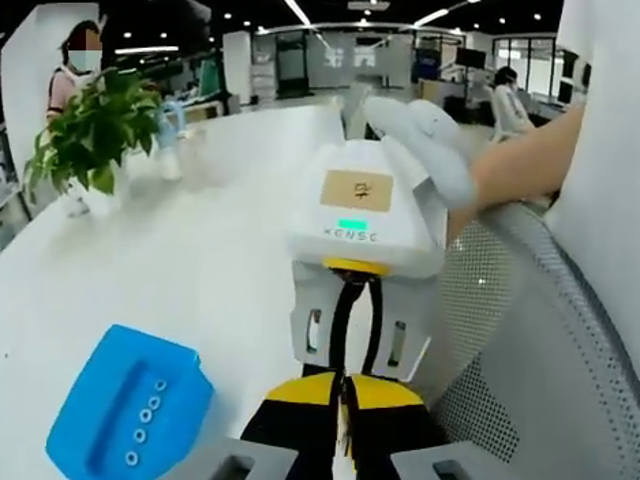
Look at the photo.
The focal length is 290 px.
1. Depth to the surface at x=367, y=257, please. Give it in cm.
10.1 centimetres
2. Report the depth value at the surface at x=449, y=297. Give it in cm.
24.8 centimetres
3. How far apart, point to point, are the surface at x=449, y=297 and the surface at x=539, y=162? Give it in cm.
14.9 centimetres
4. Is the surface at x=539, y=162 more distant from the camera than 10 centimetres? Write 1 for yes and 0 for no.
1
